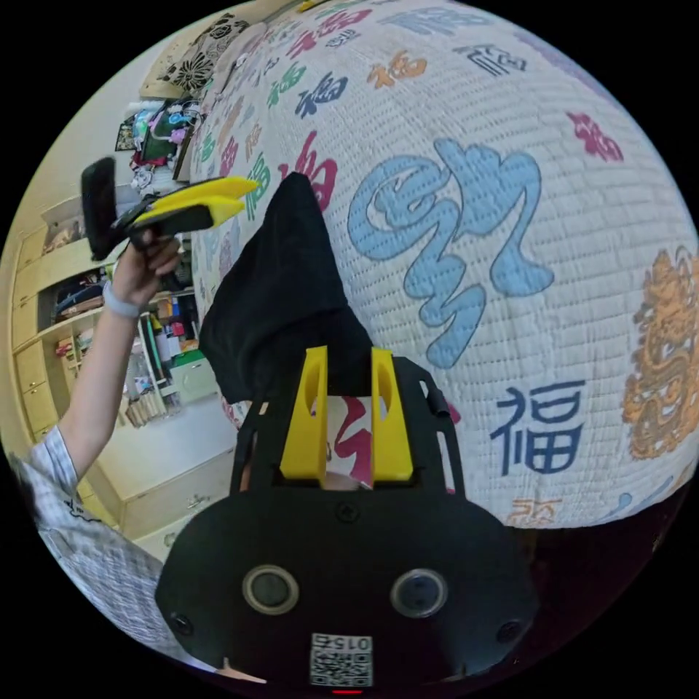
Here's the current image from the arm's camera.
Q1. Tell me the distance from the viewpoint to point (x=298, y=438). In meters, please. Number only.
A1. 0.069

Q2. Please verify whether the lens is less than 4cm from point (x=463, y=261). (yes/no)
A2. No.

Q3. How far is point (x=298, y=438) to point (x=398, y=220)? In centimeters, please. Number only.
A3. 14.3

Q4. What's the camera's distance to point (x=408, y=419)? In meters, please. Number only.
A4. 0.076

